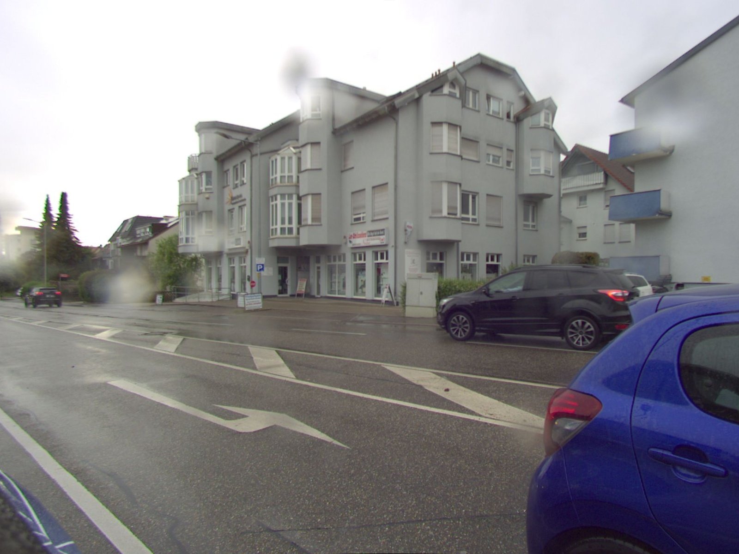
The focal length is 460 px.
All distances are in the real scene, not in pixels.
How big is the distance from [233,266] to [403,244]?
15.1 m

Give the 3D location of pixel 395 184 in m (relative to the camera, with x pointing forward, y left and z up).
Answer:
(21.87, -1.24, 4.25)

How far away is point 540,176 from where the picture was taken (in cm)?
2649

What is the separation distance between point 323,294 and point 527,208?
1509cm

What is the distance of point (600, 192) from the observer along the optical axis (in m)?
37.4

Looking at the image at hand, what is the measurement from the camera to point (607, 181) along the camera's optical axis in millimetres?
36844

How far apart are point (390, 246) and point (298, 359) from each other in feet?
37.6

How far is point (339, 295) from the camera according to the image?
2682 centimetres

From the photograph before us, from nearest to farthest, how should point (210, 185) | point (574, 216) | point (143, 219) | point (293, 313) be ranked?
point (293, 313) < point (210, 185) < point (574, 216) < point (143, 219)

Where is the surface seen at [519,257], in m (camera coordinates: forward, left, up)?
(27.18, -9.03, 1.12)

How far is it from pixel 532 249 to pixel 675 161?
1005 centimetres

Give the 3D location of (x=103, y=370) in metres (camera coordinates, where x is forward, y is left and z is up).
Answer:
(8.00, 4.46, -1.54)

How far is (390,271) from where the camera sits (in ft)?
73.7

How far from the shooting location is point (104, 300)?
4030cm

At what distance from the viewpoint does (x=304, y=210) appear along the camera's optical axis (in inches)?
1039

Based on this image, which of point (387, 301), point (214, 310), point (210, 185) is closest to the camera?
point (387, 301)

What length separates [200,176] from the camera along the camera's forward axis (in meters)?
34.0

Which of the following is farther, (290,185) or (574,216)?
(574,216)

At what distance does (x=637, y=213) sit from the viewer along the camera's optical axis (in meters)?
18.9

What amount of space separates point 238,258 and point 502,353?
25.2 meters

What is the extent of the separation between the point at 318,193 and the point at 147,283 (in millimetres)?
31353

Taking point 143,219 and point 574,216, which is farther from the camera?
point 143,219

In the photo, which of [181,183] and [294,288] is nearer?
[294,288]
